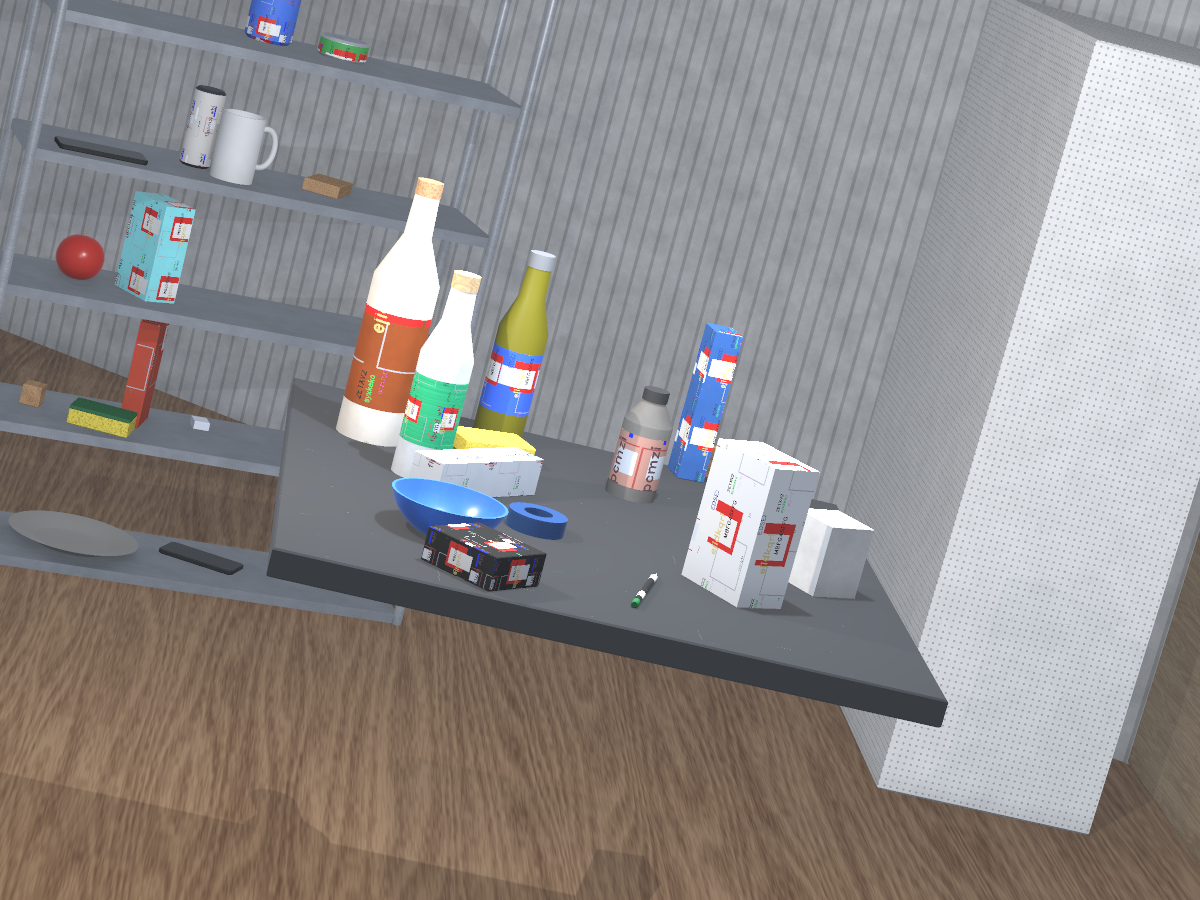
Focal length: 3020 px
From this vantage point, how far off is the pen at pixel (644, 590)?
3.07 meters

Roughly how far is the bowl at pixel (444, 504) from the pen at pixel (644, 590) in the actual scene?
0.24 meters

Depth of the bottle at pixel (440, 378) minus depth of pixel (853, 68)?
-2.50 meters

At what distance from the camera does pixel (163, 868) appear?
4.00 meters

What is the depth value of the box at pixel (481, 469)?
3.28 meters

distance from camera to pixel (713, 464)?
3.17 meters

